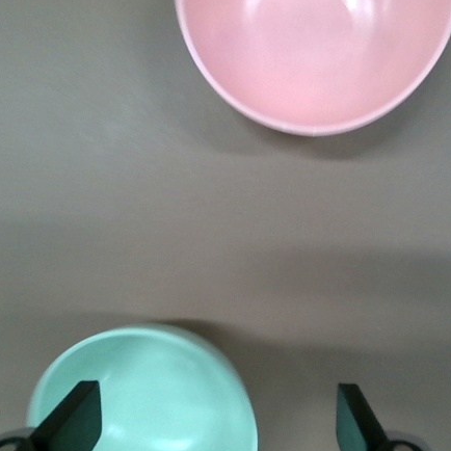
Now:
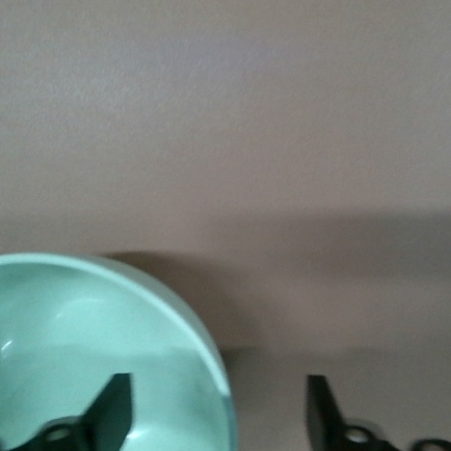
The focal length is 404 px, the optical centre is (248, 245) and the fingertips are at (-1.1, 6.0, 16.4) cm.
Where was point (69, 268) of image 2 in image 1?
[141, 337]
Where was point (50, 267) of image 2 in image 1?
[131, 337]
